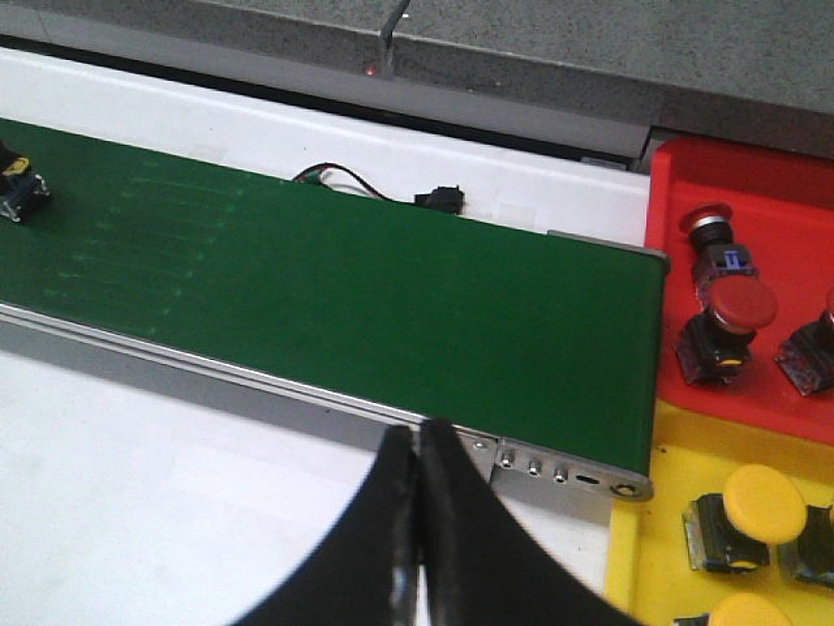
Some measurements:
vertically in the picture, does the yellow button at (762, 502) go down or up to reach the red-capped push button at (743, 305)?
Up.
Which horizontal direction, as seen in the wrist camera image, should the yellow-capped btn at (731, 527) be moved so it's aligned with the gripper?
Left.
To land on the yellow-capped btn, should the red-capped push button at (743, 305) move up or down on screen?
Down.
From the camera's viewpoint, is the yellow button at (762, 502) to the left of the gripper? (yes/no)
No.
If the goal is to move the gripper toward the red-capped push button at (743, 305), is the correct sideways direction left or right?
Right.
